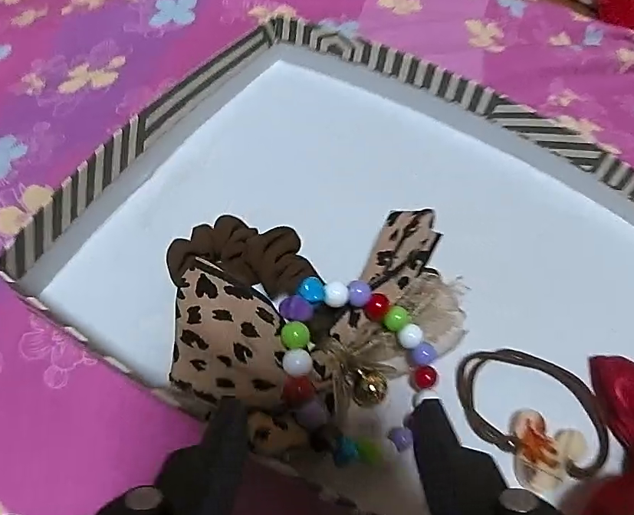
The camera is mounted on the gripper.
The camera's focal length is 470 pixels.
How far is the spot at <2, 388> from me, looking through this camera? approximately 17 cm
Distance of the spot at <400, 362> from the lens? approximately 18 cm
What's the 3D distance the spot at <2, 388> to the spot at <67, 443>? approximately 4 cm
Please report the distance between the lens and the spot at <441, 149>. approximately 26 cm
